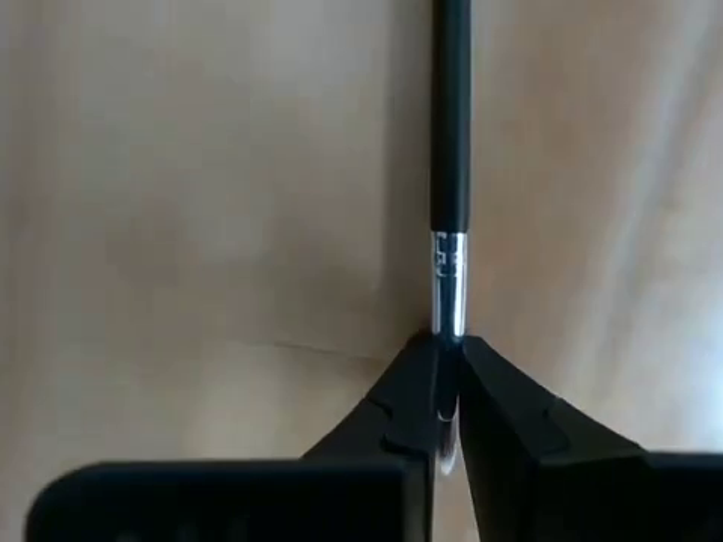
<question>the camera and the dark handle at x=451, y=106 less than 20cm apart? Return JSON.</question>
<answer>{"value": true}</answer>
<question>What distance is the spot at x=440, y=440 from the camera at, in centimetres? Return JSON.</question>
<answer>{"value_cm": 9.7}</answer>
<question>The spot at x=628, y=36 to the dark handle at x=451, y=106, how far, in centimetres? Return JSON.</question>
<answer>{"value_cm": 3.3}</answer>
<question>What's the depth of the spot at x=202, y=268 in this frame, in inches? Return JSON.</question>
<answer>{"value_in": 3.5}</answer>
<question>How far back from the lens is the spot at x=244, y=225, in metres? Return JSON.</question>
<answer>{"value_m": 0.087}</answer>
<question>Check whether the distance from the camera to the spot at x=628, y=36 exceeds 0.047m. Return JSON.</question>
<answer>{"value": true}</answer>
